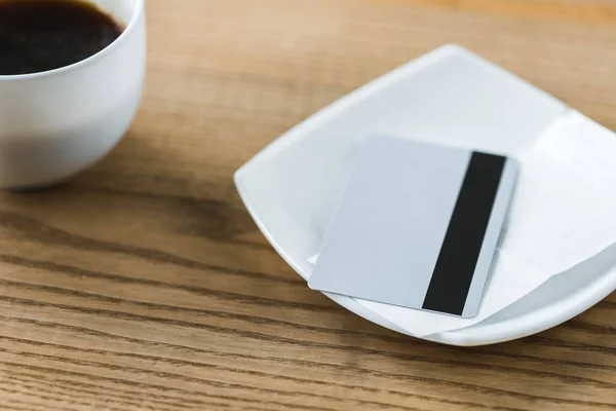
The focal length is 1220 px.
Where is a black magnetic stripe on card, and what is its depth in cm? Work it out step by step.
Location: (464, 234)
Edge pixels: (441, 310), (491, 154)
Span in the image = √((491 − 441)² + (310 − 154)²) = 164 px
Real span ≈ 5.5 cm
Depth = focal length × real span ÷ span in the image = 1220 × 5.5 ÷ 164 = 40.9 cm
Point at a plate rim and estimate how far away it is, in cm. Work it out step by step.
Location: (450, 337)
Edge pixels: (283, 134), (548, 328)
Span in the image = √((548 − 283)² + (328 − 134)²) = 328 px
Real span ≈ 10.3 cm
Depth = focal length × real span ÷ span in the image = 1220 × 10.3 ÷ 328 = 38.3 cm
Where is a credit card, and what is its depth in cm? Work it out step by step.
Location: (417, 227)
Edge pixels: (314, 289), (515, 161)
Span in the image = √((515 − 314)² + (289 − 161)²) = 238 px
Real span ≈ 8.1 cm
Depth = focal length × real span ÷ span in the image = 1220 × 8.1 ÷ 238 = 41.5 cm
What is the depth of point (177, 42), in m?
0.52
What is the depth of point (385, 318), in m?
0.39
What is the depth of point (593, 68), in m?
0.50
